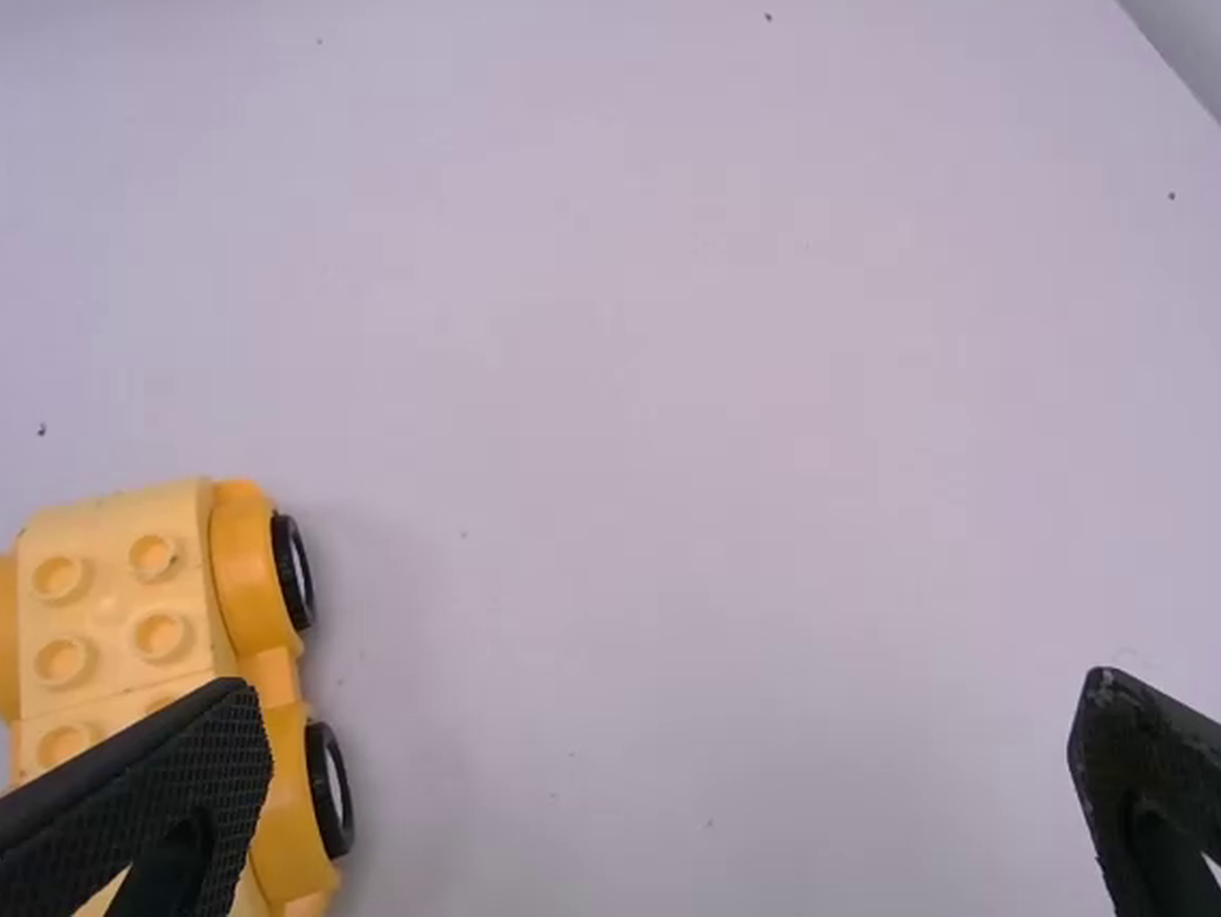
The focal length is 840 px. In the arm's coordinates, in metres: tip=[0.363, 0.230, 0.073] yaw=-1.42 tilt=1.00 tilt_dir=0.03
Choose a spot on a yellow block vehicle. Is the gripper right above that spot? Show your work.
Yellow block vehicle: pixel (131, 596)
Where the gripper would land: (580, 815)
Gap right in the picture ~ -0.091 m
Gap up in the picture ~ 0.033 m
Picture right, in the arm's axes = (cos(yaw), sin(yaw)) = (cos(-1.42), sin(-1.42)) = (0.150, -0.989)
Picture up, in the arm's axes = (-sin(yaw), cos(yaw)) = (0.989, 0.150)
Move = gap right * picture right + gap up * picture up = -0.091 * (0.150, -0.989) + 0.033 * (0.989, 0.150) = (0.019, 0.095) m
Target = tip + move = (0.363, 0.230) + (0.019, 0.095) = (0.382, 0.325) m
Distance to move = sqrt(0.019**2 + 0.095**2) = 0.097 m
Lined up (within 0.02 m)? 0.097 >= 0.02, so no
